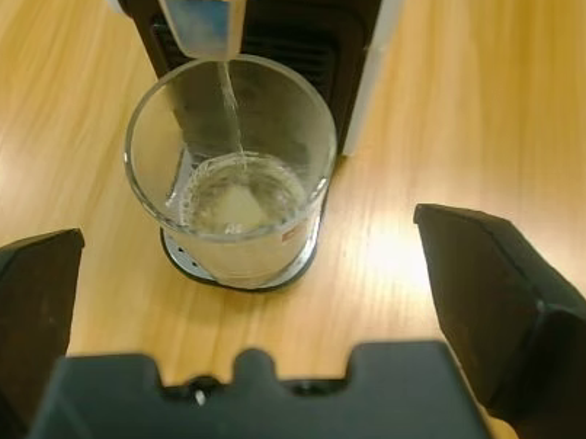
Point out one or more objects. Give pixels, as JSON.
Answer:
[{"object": "thin pale stream", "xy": [229, 105]}, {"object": "glass", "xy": [231, 169]}]

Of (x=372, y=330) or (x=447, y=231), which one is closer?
(x=447, y=231)

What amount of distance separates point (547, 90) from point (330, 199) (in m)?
0.154

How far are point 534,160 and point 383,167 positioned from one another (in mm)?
87

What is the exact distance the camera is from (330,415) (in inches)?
1.90

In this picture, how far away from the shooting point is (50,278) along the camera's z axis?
3.78 inches

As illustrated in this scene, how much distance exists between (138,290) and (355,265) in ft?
0.406

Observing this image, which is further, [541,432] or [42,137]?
[42,137]

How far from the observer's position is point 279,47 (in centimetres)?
16.4

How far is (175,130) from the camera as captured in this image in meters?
0.172

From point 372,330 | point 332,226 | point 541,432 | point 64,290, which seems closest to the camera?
point 541,432

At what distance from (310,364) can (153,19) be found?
0.566 ft

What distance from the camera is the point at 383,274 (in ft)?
0.803

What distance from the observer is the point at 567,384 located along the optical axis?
0.076 m

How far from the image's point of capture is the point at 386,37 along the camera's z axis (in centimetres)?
15.8

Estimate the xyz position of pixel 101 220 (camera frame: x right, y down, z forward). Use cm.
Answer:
(-11.6, 0.0, 25.1)

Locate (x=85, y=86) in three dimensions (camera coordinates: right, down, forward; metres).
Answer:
(-0.140, -0.090, 0.288)

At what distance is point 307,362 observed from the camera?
224mm
